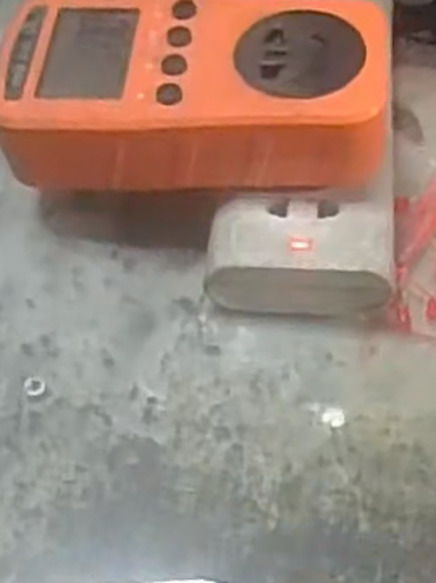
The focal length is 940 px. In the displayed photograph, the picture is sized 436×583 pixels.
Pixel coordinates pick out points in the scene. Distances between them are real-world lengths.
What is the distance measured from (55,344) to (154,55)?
10.0 centimetres

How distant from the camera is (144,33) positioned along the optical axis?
12.71 inches

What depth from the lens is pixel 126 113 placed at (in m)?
0.303

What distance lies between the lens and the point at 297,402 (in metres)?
0.308

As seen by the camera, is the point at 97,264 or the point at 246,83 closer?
the point at 246,83

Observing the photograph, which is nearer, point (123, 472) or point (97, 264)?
point (123, 472)

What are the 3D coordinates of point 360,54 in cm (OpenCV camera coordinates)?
(4.6, -7.6, 30.9)

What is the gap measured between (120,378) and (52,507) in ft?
0.166

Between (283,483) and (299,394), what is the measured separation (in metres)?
0.033

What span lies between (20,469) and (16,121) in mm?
109

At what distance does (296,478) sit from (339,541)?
0.080ft

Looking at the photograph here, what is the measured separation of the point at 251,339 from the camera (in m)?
0.321

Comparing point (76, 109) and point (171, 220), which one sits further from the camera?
point (171, 220)

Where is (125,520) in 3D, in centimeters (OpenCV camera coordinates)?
(-2.8, 7.0, 28.0)

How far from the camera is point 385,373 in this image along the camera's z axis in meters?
0.316

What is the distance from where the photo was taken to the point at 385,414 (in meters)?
0.306

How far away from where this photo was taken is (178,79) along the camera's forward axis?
308mm

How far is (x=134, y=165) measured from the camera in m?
0.311

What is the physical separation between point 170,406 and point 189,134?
0.285 ft

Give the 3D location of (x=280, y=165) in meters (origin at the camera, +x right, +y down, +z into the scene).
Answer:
(0.020, -0.040, 0.308)

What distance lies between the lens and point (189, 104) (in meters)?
0.303
